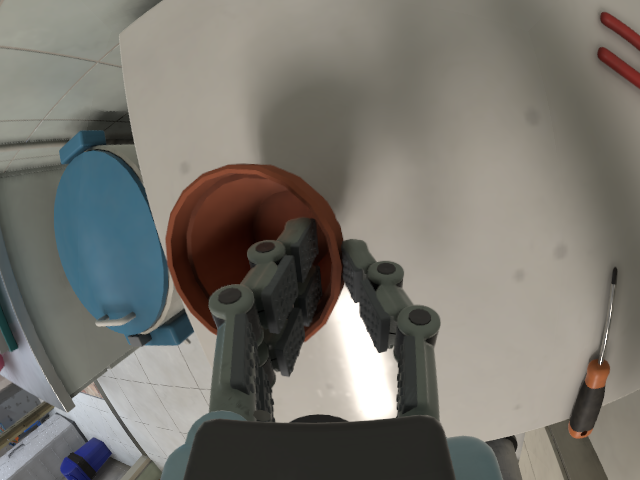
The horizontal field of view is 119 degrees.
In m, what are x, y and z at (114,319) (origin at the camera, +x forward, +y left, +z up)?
(0.469, 0.379, -0.147)

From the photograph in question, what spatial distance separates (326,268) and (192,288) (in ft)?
0.270

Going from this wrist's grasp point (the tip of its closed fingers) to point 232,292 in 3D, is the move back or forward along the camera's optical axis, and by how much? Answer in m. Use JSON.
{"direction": "back", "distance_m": 0.051}

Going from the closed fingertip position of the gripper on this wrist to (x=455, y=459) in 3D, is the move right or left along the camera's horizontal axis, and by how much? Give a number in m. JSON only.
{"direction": "right", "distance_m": 0.020}

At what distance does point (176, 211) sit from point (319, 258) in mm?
107

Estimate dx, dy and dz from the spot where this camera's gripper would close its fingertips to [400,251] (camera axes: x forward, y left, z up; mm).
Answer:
(95, -60, 3)

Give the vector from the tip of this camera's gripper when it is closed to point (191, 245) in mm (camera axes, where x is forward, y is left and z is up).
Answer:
(26, 80, 9)

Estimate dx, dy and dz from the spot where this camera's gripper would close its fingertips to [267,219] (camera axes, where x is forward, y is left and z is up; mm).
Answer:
(77, 42, 27)

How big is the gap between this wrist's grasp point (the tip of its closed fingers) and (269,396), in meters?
0.068

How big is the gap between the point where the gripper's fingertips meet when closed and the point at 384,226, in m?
0.106

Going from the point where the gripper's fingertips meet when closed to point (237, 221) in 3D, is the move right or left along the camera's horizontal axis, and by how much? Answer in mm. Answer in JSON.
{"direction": "left", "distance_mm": 61}

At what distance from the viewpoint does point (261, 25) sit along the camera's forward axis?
21.8 centimetres

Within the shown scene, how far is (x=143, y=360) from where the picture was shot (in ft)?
5.397

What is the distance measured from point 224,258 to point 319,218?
94 mm

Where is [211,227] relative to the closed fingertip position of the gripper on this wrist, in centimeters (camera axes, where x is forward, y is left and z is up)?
(3.9, 7.2, 2.0)

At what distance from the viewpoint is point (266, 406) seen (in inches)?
3.46

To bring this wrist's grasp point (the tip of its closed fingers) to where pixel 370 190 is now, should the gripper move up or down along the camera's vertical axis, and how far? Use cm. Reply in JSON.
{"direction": "up", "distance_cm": 5.0}

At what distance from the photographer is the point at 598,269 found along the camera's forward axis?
0.197 m

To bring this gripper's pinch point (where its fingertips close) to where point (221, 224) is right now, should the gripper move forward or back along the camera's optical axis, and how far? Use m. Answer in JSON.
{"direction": "forward", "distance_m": 0.047}

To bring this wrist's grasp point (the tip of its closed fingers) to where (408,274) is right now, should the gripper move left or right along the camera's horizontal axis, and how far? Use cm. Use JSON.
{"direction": "right", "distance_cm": 6.8}
